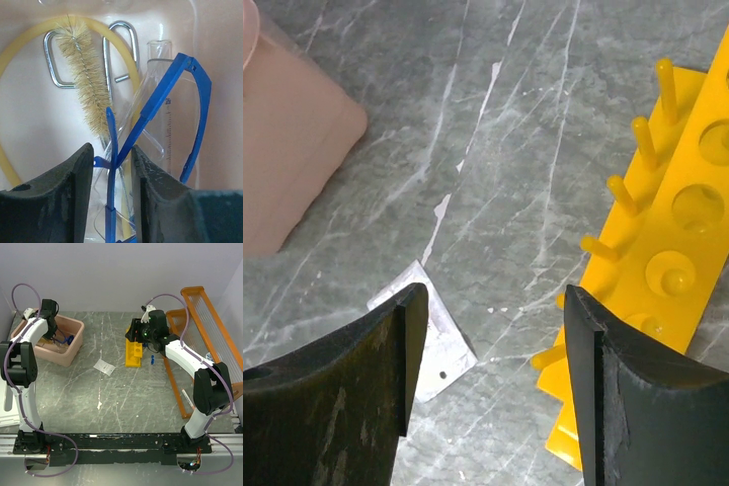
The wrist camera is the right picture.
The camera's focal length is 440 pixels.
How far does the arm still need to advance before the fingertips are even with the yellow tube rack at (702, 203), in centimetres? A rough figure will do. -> 6 centimetres ahead.
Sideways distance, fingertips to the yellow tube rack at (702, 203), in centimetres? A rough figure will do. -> That's 9 centimetres to the right.
